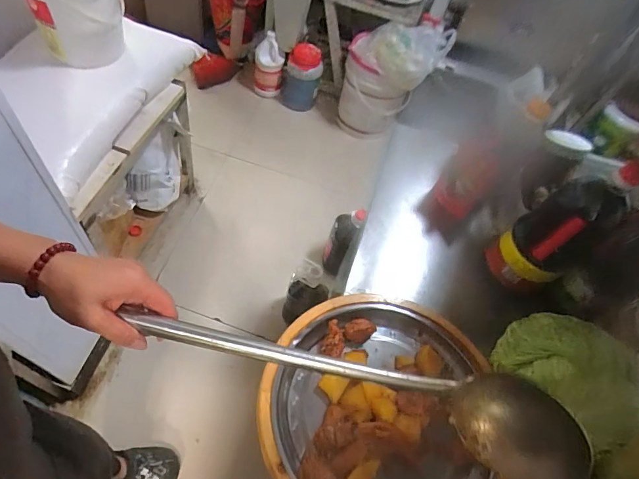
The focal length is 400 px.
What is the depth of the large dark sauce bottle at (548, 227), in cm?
66.2
